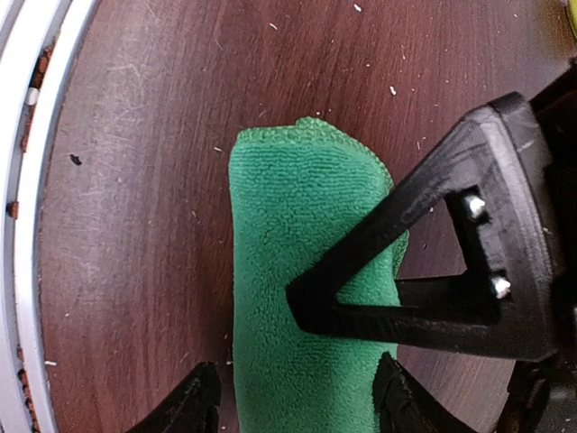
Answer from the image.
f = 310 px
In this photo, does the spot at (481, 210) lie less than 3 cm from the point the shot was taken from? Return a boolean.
false
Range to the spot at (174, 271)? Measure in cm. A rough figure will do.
approximately 13 cm
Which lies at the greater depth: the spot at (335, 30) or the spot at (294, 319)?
the spot at (335, 30)
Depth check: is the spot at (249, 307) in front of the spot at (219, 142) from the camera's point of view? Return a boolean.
true
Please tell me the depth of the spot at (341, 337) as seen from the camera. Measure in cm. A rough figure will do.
approximately 9 cm
